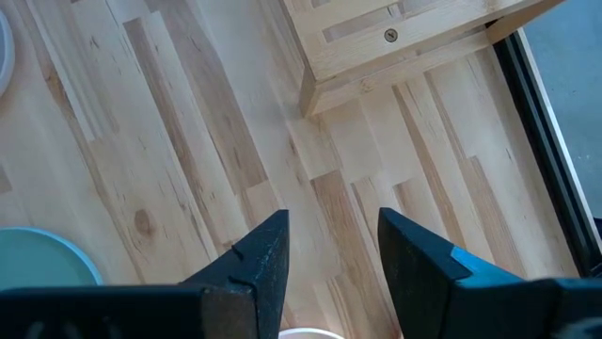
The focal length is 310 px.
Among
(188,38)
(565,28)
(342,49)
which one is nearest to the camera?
(342,49)

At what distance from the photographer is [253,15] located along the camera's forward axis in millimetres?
359

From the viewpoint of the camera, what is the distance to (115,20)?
0.348 meters

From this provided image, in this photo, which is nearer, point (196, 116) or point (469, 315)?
point (469, 315)

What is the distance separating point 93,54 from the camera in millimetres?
347

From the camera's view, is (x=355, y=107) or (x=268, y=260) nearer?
(x=268, y=260)

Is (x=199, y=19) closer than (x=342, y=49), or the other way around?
(x=342, y=49)

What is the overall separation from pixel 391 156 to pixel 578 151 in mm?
1217

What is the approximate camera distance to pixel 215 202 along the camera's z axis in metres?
0.358

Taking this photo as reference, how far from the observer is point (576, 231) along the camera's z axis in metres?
0.372

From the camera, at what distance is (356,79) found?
36.2cm

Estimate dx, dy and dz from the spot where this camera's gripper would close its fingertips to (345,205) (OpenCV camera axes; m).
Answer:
(0.036, 0.025, 0.259)

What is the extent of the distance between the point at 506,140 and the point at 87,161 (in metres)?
0.506

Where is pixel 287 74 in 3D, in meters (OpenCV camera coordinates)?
(-0.023, -0.113, 0.362)

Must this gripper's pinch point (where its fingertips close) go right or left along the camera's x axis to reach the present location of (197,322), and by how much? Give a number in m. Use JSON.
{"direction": "left", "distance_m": 0.023}

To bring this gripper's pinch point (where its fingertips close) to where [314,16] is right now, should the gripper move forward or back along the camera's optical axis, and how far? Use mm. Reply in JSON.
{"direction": "forward", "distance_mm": 85}

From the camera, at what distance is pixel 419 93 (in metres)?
0.372

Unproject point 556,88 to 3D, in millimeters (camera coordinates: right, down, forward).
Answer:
(948, -307, 1146)

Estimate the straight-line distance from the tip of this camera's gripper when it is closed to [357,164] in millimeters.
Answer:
265

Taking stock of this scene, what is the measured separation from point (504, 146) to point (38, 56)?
22.20 inches

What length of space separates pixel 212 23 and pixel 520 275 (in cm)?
49.1

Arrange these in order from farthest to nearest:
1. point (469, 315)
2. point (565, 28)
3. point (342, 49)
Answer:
point (565, 28) > point (342, 49) > point (469, 315)

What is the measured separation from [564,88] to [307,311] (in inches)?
53.15

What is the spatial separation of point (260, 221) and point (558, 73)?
1346 mm

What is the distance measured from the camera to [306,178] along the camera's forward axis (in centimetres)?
36.5

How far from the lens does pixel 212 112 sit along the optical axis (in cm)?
35.7

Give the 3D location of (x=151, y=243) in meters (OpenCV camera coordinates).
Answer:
(-0.181, 0.086, 0.353)
